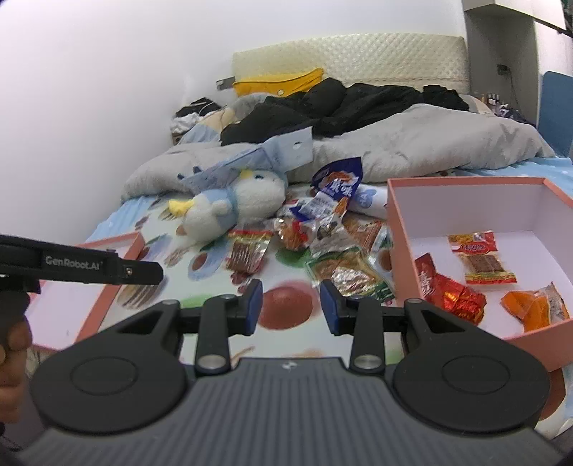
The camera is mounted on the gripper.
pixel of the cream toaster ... not in frame
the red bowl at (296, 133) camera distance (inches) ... no red bowl visible
